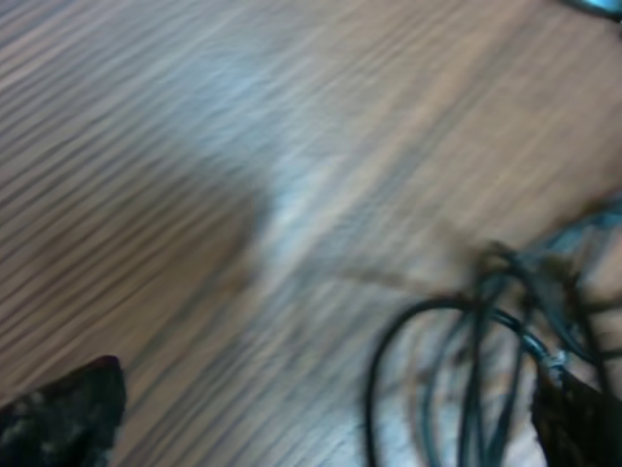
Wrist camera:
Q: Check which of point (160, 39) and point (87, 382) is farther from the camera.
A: point (160, 39)
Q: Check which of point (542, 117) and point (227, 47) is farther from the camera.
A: point (542, 117)
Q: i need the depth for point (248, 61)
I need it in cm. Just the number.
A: 14.4
